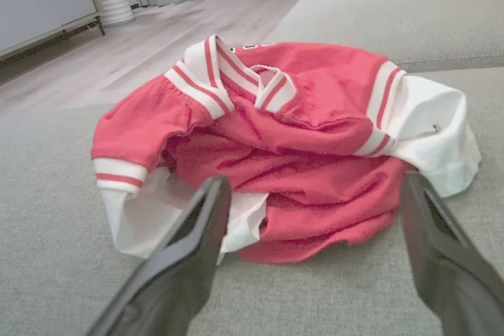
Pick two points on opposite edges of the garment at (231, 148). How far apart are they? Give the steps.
Real size ~ 23.5 cm
Edge pixels: (93, 141), (478, 161)
Size in pixels = sqrt((478 - 93)**2 + (161 - 141)**2) = 386 px
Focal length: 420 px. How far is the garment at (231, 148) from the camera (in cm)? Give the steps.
Distance from the camera = focal length * real size / size in pixels = 420 * 23.5 / 386 = 25.6 cm
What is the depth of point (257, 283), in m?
0.22
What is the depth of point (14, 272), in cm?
25.7
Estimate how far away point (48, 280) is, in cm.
24.7
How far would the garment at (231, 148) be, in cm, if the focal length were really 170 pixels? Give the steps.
Distance from the camera = focal length * real size / size in pixels = 170 * 23.5 / 386 = 10.3 cm
